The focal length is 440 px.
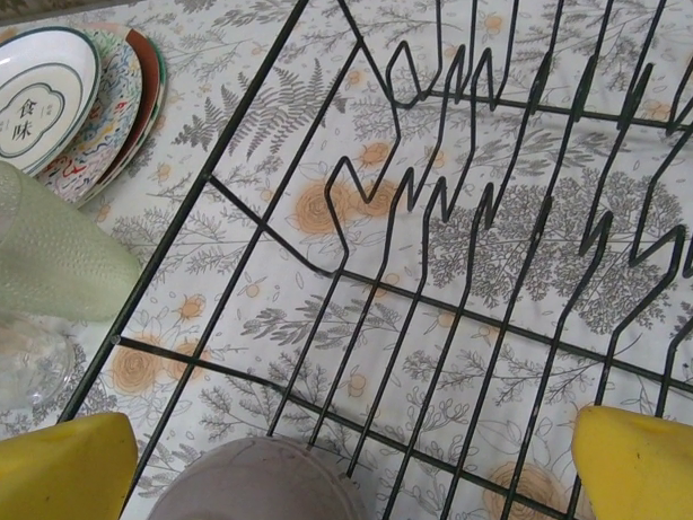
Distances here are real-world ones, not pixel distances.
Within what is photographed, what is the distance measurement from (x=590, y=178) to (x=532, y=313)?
3.89 inches

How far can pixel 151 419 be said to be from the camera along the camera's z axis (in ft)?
0.96

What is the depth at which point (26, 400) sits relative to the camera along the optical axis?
0.996 ft

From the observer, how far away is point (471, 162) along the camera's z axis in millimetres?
307

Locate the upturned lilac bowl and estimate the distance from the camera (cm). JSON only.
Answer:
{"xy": [255, 495], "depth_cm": 18.3}

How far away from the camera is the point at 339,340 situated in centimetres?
28.2

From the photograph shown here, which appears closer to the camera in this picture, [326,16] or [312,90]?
[312,90]

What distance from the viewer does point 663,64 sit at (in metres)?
0.30

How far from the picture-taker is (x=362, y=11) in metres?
0.39

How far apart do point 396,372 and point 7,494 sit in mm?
220

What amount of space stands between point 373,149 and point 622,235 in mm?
176

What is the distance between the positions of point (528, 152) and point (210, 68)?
11.75 inches

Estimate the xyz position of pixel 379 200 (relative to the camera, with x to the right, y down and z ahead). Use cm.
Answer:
(2.4, -4.2, 31.4)

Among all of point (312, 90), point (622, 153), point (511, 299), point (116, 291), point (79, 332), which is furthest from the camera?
point (312, 90)

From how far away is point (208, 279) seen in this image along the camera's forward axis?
0.32 m

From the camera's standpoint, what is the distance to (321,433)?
262 millimetres

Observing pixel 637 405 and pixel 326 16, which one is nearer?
pixel 637 405

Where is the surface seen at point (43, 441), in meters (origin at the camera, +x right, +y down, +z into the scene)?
(-0.054, 0.032, 0.077)
